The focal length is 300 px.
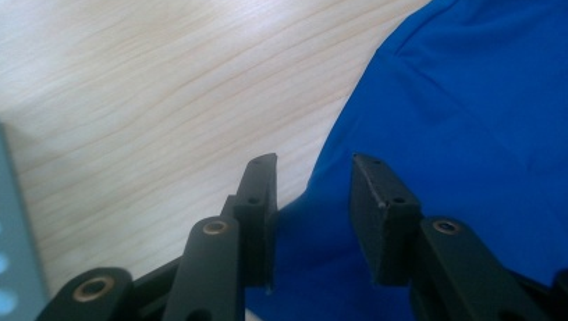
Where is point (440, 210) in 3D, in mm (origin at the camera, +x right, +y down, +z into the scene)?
(57, 18, 110)

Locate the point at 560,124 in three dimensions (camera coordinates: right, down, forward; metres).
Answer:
(0.127, -0.017, 0.137)

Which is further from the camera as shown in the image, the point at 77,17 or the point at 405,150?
the point at 77,17

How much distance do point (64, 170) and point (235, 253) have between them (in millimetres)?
130

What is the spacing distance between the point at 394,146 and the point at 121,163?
0.416 feet

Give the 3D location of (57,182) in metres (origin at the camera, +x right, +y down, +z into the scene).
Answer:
(-0.109, 0.011, 0.145)

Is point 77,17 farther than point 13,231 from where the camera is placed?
Yes

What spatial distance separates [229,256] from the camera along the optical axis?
0.199ft

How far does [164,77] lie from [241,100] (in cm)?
4.6

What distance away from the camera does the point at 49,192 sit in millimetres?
143

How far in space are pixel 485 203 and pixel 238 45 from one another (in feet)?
0.457

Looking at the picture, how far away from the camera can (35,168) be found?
0.485 ft

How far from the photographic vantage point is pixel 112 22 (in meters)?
0.178

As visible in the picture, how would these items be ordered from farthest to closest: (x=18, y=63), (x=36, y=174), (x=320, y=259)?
(x=18, y=63), (x=36, y=174), (x=320, y=259)

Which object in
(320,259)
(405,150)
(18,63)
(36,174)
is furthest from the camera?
(18,63)

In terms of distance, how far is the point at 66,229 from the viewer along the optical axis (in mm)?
136

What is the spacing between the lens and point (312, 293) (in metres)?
0.100

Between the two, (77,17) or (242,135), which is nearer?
(242,135)

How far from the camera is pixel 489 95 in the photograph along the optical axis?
0.144 m

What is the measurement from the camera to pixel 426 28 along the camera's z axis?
0.160m

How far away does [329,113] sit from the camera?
148mm

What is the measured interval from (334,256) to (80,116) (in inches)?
5.75

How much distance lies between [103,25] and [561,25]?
25.2 cm
